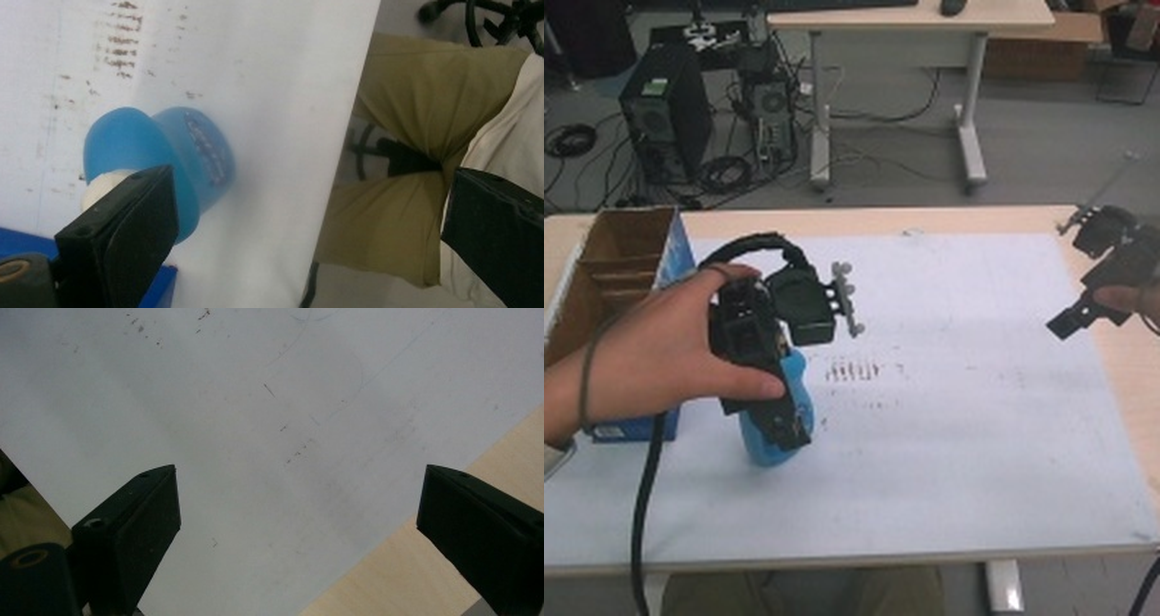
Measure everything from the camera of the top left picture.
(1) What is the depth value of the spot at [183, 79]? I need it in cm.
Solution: From the lens, the spot at [183, 79] is about 32.1 cm away.
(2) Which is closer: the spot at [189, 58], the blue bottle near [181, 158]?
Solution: Between the spot at [189, 58] and the blue bottle near [181, 158], the one closer to the camera is the blue bottle near [181, 158].
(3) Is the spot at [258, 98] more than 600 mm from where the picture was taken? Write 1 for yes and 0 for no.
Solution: 0
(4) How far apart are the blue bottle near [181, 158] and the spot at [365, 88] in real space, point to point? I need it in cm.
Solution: The Euclidean distance from the blue bottle near [181, 158] to the spot at [365, 88] measures 34.8 cm.
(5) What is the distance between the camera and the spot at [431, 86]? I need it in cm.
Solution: From the lens, the spot at [431, 86] is about 43.2 cm away.
